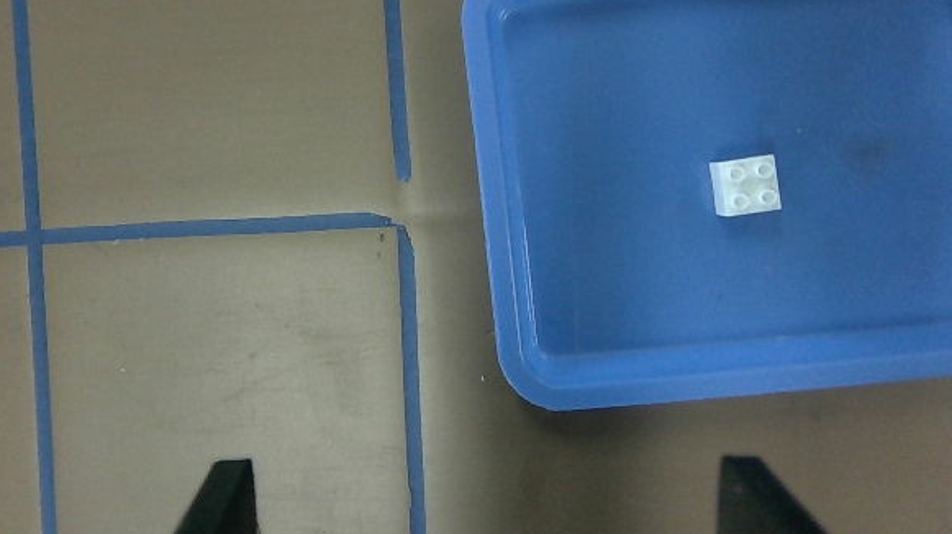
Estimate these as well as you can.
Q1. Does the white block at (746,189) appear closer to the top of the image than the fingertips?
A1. yes

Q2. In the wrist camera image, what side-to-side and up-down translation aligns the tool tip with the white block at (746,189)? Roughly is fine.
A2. 0.17 m to the right and 0.03 m up

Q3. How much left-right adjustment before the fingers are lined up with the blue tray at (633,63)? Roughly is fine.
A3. 0.11 m to the right

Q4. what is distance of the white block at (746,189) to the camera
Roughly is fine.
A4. 0.44 m

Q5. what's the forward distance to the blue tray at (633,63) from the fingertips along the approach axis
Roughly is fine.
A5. 0.32 m

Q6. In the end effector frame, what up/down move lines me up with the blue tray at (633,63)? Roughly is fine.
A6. 0.10 m up

